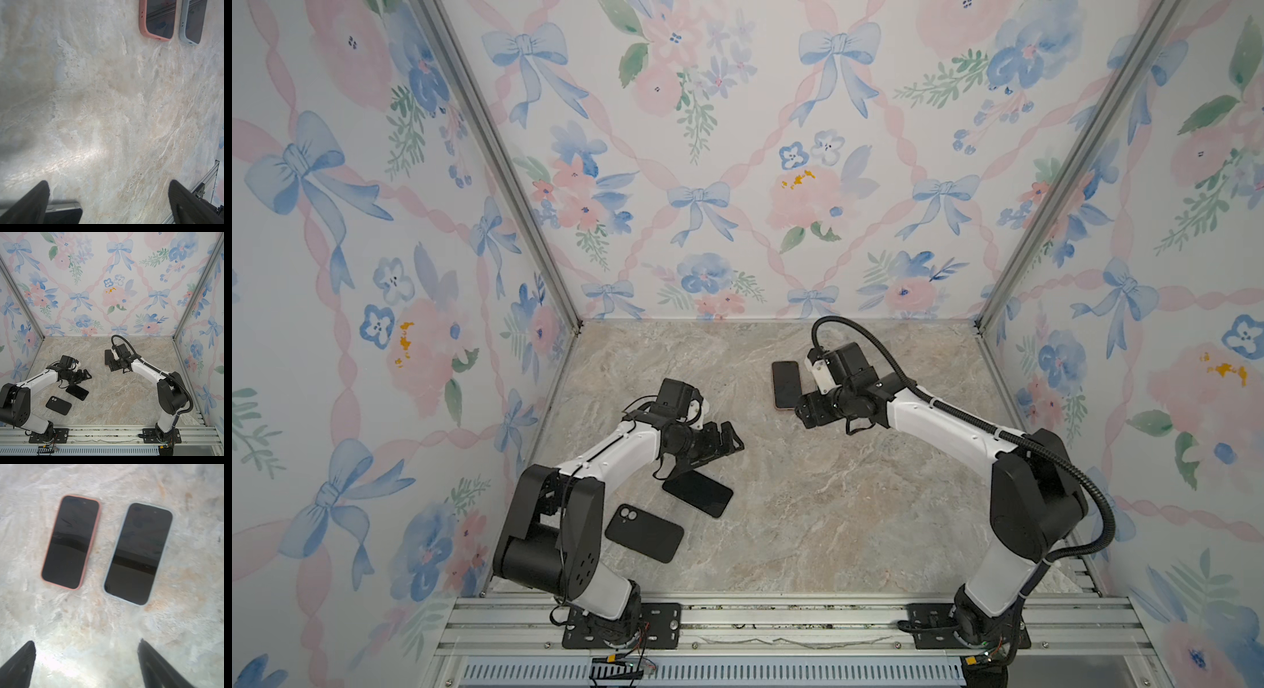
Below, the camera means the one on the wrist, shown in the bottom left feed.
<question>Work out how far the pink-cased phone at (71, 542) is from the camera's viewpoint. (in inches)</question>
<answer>8.1 in</answer>
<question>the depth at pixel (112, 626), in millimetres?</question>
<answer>206 mm</answer>
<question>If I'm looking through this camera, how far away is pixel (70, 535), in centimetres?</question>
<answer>20.6 cm</answer>
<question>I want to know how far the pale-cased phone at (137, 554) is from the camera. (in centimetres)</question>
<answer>21.0 cm</answer>
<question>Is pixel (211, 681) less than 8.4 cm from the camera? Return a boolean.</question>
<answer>False</answer>
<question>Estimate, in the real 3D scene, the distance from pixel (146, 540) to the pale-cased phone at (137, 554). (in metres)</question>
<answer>0.024 m</answer>
